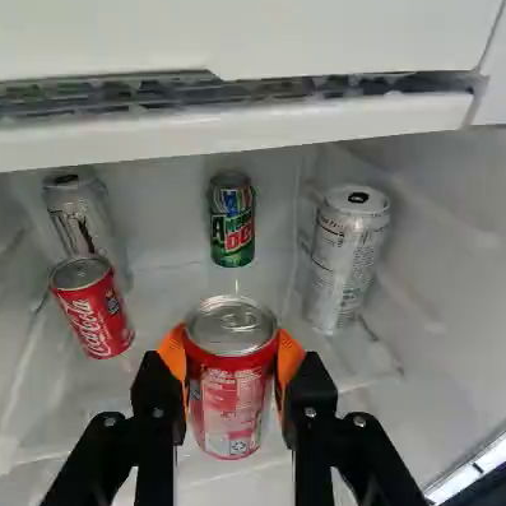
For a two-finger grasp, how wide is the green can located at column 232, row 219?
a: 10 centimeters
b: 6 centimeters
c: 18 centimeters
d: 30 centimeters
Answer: b
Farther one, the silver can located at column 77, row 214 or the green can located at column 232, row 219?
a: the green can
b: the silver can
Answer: a
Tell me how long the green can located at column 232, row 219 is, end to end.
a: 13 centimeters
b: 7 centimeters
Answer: a
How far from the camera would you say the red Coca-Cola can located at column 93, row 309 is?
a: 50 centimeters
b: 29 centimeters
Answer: b
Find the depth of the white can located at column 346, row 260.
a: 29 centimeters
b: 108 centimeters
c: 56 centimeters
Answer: a
